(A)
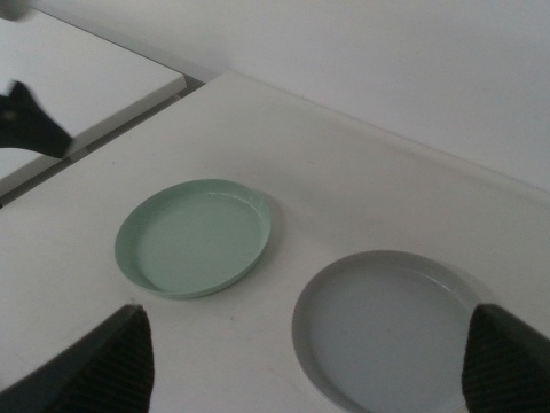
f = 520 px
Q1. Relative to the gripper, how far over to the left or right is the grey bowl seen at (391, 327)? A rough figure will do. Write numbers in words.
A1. Ten centimetres to the right.

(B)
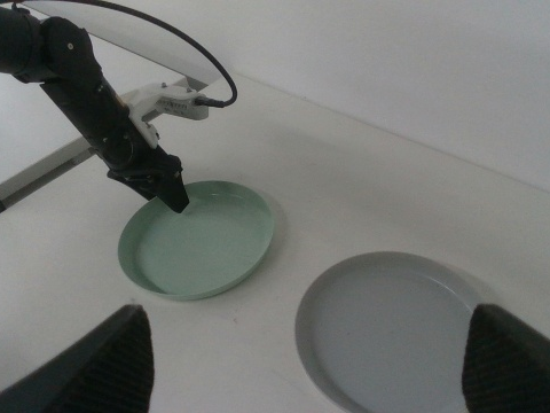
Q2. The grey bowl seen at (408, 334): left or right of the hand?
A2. Right.

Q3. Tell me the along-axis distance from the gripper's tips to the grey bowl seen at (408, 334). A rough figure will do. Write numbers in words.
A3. Thirty-three centimetres.

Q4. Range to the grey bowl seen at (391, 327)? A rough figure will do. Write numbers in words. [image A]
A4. Fifty-one centimetres.

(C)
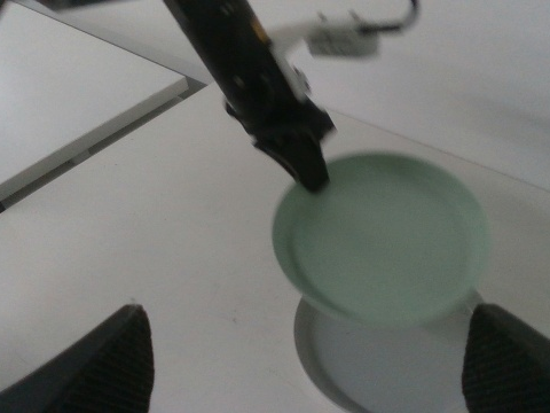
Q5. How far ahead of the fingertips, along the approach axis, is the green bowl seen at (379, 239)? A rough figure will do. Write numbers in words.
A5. Thirty-one centimetres.

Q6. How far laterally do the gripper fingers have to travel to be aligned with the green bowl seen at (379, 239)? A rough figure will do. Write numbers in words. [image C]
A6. Eight centimetres to the right.

